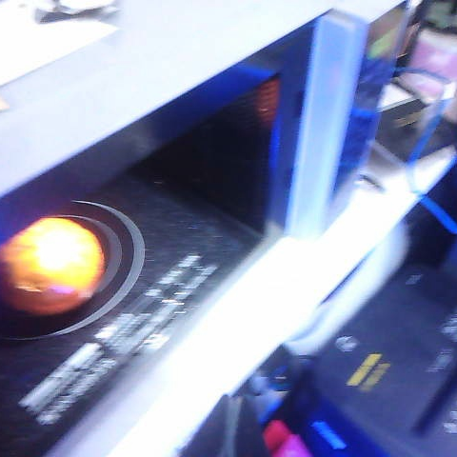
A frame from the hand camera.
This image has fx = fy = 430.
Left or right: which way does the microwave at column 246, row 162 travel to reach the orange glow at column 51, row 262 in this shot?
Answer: Left
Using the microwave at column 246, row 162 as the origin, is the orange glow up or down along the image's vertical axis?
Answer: Down
